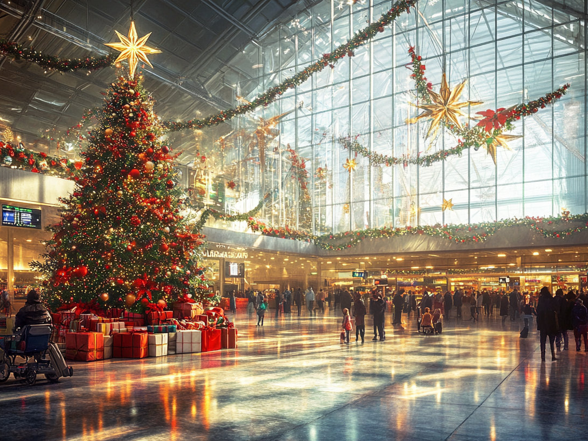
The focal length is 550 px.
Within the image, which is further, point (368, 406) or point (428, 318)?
point (428, 318)

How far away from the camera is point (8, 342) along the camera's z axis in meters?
7.89

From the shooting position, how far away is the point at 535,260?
3056 centimetres

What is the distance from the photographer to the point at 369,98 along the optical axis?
3338 centimetres

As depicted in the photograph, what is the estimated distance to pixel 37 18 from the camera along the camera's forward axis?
21384 millimetres

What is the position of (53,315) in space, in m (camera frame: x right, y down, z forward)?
(-5.44, 2.15, 12.22)

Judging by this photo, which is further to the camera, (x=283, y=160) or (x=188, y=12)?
(x=283, y=160)

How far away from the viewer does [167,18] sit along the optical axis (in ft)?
90.1

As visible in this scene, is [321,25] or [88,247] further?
[321,25]

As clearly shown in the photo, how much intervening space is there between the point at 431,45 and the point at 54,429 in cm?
3066

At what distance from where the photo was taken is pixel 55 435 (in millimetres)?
4949

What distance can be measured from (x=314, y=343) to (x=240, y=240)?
48.0ft

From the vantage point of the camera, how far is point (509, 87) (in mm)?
29196

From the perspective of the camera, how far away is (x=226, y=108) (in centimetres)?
3365

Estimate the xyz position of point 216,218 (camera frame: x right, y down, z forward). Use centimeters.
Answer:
(-373, -12, 2630)

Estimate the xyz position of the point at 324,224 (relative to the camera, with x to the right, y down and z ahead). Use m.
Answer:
(1.91, 0.25, 34.37)

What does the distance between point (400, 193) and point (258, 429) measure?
91.6ft

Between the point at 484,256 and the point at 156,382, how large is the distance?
26.9 metres

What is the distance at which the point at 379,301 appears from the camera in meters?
15.5

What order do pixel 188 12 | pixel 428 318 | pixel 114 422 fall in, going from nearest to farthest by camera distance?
pixel 114 422 → pixel 428 318 → pixel 188 12

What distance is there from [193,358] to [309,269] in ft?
85.9

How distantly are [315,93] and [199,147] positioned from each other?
878 centimetres

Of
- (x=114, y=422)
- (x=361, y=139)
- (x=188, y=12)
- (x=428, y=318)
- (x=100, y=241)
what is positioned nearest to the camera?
(x=114, y=422)
